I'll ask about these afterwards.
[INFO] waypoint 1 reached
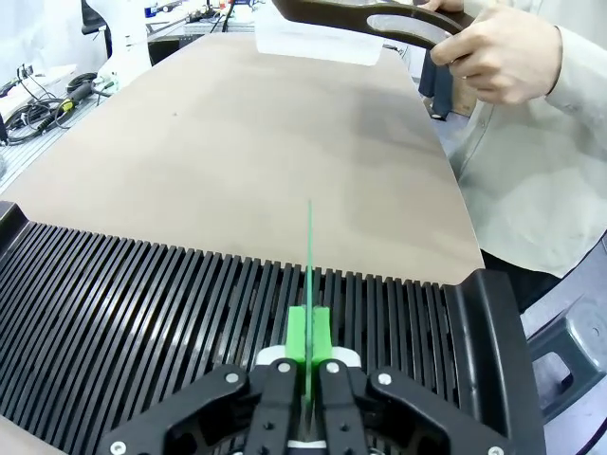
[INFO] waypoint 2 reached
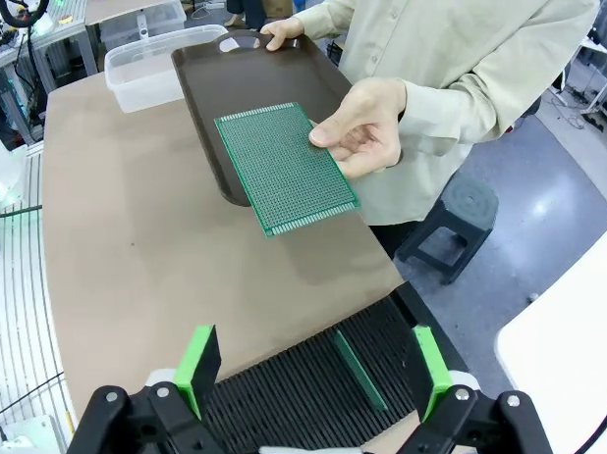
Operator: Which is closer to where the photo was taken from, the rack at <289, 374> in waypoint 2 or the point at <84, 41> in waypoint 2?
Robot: The rack at <289, 374> in waypoint 2
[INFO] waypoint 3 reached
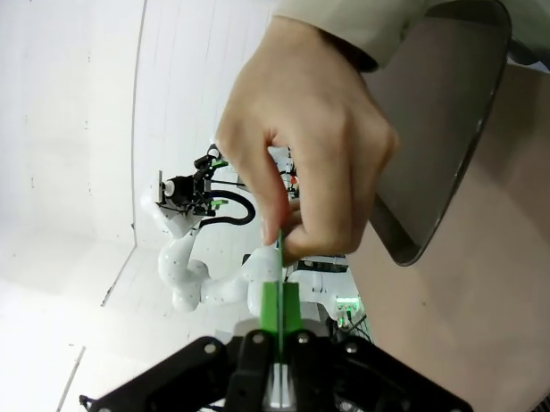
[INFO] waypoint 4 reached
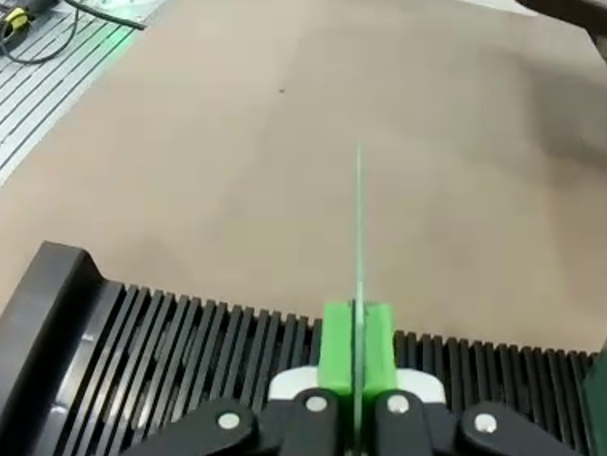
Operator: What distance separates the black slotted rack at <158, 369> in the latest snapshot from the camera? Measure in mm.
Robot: 292 millimetres
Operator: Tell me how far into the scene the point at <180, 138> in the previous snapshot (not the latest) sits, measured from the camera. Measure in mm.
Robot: 3298 millimetres
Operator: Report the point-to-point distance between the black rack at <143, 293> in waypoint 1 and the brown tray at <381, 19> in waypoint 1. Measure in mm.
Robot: 298 millimetres
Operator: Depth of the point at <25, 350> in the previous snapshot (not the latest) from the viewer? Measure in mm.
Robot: 2140 millimetres
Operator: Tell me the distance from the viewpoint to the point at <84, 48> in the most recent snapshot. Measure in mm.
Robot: 850 millimetres
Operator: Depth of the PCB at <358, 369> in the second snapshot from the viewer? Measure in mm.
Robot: 441 millimetres
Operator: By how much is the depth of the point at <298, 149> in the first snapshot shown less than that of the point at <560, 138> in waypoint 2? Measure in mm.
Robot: 2009 millimetres
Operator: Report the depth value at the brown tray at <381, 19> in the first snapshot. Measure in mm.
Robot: 249 millimetres
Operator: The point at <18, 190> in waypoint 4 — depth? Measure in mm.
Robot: 411 millimetres
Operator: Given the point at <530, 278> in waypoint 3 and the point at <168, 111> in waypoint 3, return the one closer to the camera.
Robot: The point at <530, 278> in waypoint 3
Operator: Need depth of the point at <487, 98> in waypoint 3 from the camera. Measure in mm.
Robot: 210 millimetres
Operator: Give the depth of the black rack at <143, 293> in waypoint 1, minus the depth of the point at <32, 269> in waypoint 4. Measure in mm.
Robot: -71 millimetres
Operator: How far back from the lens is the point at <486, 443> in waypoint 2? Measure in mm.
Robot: 82 millimetres
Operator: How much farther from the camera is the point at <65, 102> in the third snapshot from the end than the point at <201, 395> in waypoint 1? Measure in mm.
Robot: 676 millimetres
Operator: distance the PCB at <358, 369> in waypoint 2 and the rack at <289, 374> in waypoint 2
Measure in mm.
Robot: 102 millimetres
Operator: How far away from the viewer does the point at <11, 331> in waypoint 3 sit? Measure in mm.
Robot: 2238 millimetres
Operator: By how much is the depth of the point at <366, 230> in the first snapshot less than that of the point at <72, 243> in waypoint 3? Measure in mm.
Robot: 3271 millimetres
